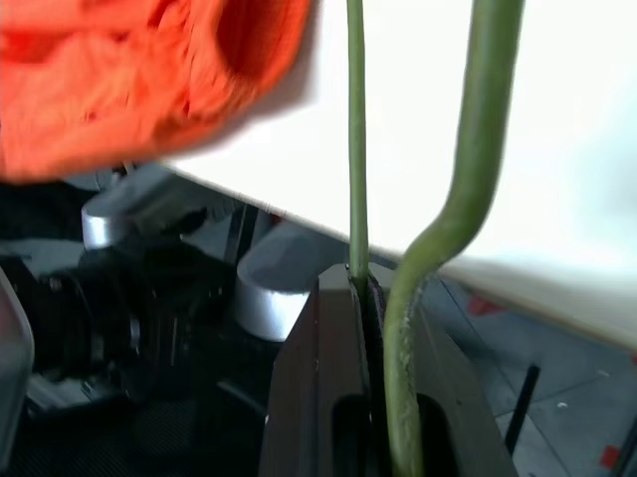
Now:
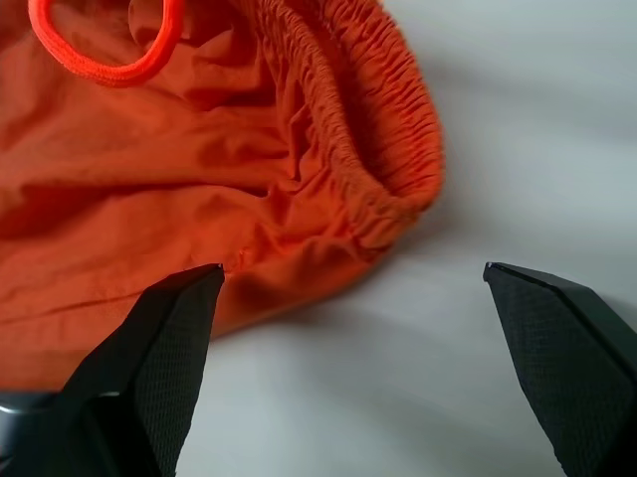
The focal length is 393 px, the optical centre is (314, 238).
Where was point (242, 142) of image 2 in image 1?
out of view
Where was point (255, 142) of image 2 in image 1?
out of view
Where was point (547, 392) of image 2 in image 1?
on the gripper
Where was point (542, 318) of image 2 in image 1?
on the gripper
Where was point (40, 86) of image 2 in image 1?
out of view
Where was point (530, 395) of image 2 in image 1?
on the gripper
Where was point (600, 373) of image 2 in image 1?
on the gripper
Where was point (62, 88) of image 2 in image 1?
out of view
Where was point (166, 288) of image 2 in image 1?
on the gripper
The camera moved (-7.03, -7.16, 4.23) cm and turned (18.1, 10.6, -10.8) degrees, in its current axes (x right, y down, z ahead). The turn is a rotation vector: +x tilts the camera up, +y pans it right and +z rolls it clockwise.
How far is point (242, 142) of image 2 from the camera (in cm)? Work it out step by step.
In image 1: out of view, so can't triangulate
Depth by eye ≈ 14.5 cm
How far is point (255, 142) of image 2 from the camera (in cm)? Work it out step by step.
In image 1: out of view, so can't triangulate
Depth by eye ≈ 14.4 cm
